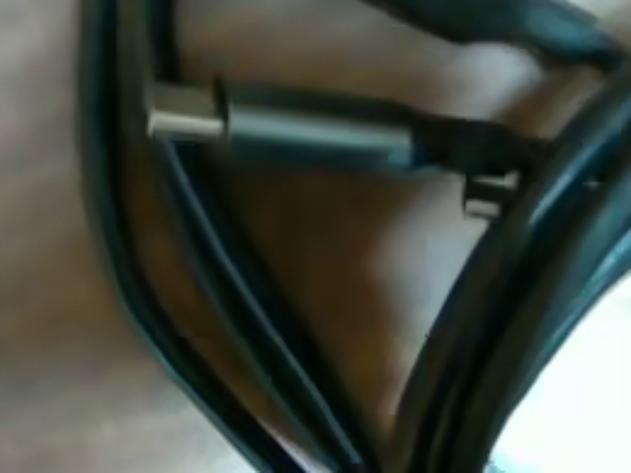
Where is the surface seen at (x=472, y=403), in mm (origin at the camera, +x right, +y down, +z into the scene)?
(17, 18, 85)

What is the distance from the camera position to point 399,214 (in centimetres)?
10.2

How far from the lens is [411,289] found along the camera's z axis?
4.13 inches

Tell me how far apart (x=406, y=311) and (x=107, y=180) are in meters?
0.041

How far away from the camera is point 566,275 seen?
3.26 inches

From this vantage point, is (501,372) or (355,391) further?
(355,391)

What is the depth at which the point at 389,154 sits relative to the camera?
3.70 inches

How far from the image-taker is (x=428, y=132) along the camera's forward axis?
94 mm

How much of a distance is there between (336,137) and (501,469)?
55mm

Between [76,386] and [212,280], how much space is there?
25 mm

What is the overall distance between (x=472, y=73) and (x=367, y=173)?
0.018 m

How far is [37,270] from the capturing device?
0.105 meters

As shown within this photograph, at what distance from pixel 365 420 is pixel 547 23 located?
5.7 cm

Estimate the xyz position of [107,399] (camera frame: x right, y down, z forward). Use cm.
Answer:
(-2.7, 2.2, 10.9)

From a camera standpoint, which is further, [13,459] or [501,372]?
[13,459]

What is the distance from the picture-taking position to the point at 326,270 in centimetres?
10.4

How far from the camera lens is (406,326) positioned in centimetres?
10.6

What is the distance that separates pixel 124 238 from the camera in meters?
0.102

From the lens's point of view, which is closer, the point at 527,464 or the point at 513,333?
the point at 513,333

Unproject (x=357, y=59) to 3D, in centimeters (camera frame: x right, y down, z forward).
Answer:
(0.5, -2.2, 9.7)

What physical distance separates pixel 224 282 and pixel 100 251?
0.016 metres
